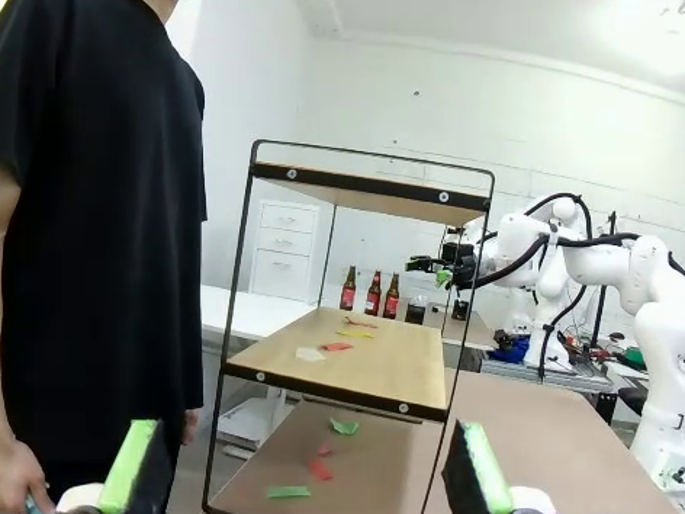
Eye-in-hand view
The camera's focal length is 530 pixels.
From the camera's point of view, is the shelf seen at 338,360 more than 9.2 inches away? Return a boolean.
true
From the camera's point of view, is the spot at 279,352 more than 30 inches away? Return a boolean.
false
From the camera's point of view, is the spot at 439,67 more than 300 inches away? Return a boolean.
false
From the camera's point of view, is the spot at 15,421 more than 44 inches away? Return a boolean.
false
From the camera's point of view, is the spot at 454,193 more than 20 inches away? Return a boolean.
false
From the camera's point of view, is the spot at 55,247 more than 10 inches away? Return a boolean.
true
